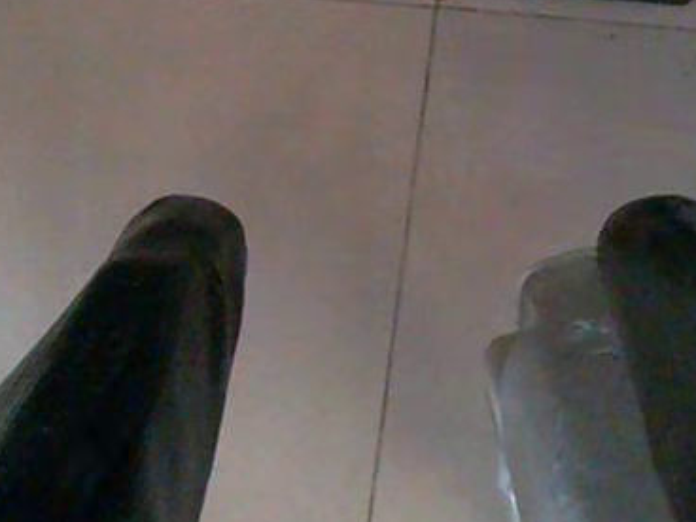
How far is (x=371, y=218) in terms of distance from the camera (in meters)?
0.489

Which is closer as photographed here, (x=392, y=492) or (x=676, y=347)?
(x=676, y=347)

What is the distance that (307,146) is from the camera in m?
0.498

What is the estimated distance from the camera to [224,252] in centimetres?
8.9

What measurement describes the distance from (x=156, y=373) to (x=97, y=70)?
498 mm

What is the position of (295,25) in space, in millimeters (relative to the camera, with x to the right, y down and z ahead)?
(-34, -156, 504)

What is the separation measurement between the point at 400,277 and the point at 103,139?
0.218 meters

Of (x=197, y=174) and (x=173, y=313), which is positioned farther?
(x=197, y=174)

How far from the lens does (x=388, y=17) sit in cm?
49.5

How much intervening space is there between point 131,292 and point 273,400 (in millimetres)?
427

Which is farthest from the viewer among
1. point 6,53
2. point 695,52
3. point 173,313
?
point 6,53

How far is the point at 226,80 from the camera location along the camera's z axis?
509 mm

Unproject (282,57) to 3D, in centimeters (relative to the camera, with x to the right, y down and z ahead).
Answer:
(-4.2, -13.4, 50.4)

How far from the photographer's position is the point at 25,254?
51.7cm

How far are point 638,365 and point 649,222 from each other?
1.7 centimetres

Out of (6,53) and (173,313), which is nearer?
(173,313)

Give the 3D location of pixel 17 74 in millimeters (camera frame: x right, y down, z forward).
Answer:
(-225, -127, 527)

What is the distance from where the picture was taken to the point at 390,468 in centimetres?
47.5

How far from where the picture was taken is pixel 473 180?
47.7 centimetres

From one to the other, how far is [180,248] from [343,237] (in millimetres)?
410

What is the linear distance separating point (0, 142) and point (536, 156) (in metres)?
0.355

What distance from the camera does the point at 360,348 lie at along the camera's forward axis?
48.5cm

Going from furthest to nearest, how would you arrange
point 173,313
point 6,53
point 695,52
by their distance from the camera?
point 6,53
point 695,52
point 173,313
